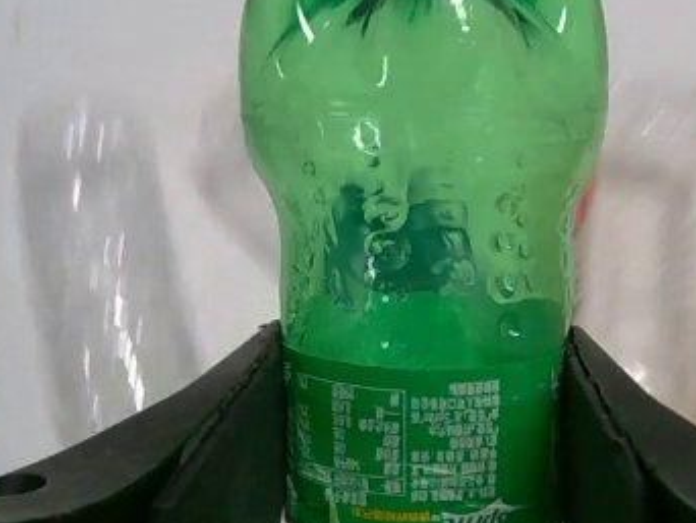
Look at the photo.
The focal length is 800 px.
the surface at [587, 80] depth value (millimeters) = 125
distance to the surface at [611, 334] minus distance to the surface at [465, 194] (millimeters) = 310
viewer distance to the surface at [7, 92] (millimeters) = 481
